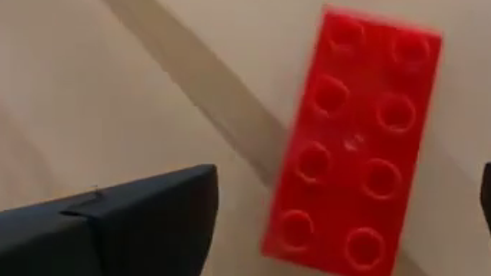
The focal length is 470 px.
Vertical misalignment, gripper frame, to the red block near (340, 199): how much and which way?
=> 0.3 cm down
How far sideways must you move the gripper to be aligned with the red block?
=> 0.3 cm left
